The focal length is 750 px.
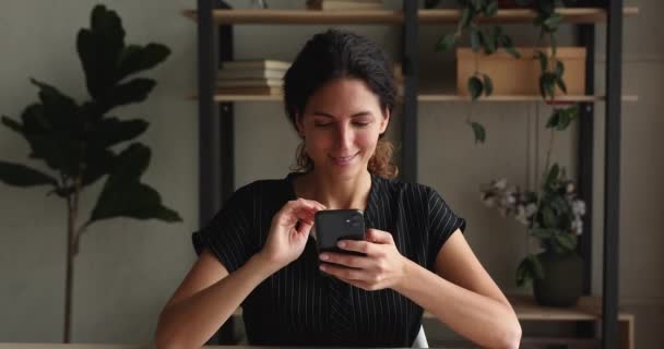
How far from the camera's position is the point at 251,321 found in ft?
5.61

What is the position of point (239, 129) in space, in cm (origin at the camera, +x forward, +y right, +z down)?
(329, -41, -20)

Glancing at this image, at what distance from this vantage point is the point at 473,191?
3250mm

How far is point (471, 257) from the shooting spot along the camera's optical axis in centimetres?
166

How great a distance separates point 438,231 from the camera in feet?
5.59

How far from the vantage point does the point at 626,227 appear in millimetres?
3230

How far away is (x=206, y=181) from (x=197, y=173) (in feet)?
1.72

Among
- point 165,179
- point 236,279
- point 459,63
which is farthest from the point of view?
point 165,179

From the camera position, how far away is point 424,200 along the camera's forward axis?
1.75 m

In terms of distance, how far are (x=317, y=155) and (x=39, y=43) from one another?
7.27ft

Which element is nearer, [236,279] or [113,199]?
[236,279]

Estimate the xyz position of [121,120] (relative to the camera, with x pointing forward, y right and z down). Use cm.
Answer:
(316, -89, -23)

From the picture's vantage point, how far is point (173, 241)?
3.34m

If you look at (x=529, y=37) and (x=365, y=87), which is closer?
(x=365, y=87)

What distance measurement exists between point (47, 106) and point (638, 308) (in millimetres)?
2622

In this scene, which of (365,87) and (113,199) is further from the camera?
(113,199)

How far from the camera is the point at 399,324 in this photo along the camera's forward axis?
1649 mm

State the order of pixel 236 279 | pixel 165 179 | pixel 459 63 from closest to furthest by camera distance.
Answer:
pixel 236 279
pixel 459 63
pixel 165 179

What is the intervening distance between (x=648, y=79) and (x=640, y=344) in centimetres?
115

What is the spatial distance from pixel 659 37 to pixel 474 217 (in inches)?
42.8

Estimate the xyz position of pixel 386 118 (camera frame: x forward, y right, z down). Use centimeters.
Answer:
(167, 12, -13)

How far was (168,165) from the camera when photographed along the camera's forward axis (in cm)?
332

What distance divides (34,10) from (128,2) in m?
0.43
